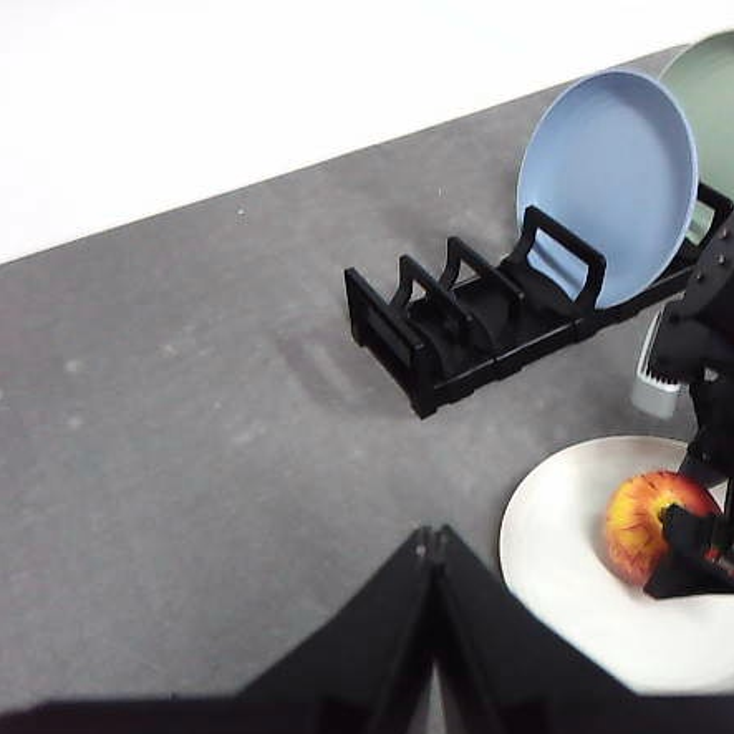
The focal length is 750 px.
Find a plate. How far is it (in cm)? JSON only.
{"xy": [610, 158], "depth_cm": 66.1}
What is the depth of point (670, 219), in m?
0.60
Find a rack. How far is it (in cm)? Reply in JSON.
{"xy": [471, 332], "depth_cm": 58.7}
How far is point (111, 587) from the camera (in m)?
0.51
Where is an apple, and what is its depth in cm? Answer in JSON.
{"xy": [637, 509], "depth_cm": 48.0}
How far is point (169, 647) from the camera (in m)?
0.48
